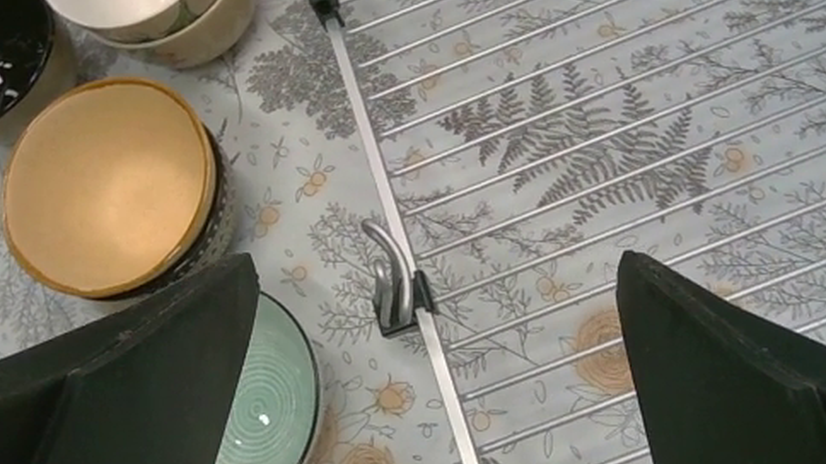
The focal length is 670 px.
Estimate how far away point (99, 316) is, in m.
0.403
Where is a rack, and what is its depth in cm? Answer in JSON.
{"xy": [647, 17], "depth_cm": 40.3}
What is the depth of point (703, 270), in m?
0.344
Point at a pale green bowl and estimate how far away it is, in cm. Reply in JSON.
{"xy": [272, 427], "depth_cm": 34.3}
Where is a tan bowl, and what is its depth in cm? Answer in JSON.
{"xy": [111, 171], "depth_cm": 38.0}
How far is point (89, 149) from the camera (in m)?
0.368
